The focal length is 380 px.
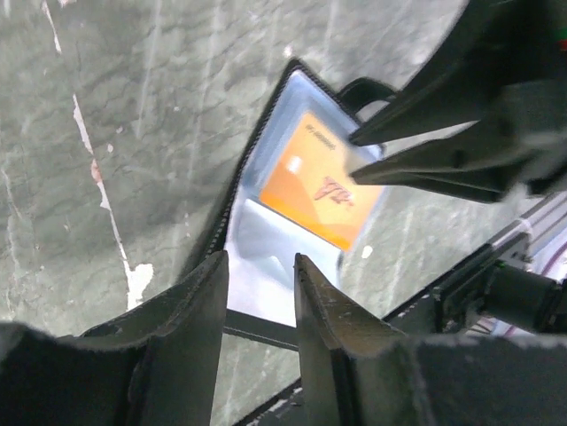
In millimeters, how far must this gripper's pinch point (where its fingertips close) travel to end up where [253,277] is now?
64

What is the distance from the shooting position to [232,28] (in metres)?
0.192

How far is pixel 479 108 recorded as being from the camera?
192 millimetres

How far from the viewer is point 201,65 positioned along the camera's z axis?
18.6cm

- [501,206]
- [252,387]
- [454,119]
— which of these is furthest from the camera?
[501,206]

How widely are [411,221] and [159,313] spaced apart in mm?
282

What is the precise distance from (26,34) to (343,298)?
150 millimetres

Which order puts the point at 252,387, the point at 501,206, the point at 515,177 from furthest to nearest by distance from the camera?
the point at 501,206 → the point at 252,387 → the point at 515,177

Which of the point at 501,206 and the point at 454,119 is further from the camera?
the point at 501,206

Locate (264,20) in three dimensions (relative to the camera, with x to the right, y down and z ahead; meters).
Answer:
(-0.010, -0.102, 0.202)

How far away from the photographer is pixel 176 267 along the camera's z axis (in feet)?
0.663

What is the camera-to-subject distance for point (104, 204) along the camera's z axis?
0.566 feet

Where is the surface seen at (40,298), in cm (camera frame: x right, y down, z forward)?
(-10.7, 3.8, 16.4)

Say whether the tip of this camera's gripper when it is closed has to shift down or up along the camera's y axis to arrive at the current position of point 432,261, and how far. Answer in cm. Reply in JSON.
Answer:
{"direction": "down", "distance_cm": 2.8}

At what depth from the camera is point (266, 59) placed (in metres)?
0.208

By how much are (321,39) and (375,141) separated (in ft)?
0.226

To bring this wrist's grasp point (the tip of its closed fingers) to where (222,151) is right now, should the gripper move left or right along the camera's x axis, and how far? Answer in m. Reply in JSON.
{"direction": "left", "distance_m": 0.023}

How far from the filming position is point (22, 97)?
0.145 metres

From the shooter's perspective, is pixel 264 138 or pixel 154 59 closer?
pixel 154 59

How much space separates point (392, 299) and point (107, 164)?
264 mm

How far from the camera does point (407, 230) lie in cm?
33.0

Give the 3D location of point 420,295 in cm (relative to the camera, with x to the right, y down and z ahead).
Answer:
(13.3, 8.0, 37.3)

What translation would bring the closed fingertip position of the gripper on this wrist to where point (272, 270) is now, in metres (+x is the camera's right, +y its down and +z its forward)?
(0.003, 0.014, 0.069)

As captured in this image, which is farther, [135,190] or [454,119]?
[454,119]

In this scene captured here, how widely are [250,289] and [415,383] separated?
181mm

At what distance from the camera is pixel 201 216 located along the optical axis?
20.5cm

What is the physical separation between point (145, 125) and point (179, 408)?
0.135m
